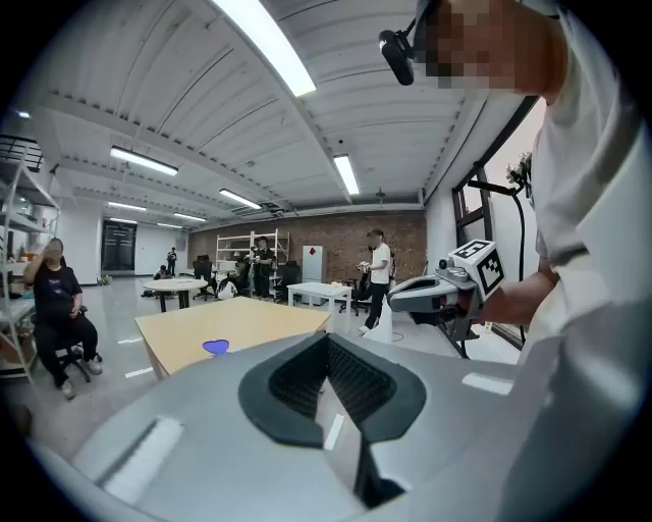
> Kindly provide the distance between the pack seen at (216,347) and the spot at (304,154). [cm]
282.8 cm
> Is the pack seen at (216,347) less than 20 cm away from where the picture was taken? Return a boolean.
false
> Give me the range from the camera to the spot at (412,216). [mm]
3774 mm
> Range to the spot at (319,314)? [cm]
117.1 cm
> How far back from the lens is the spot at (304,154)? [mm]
2333 mm
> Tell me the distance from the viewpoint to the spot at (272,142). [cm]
198.2 cm
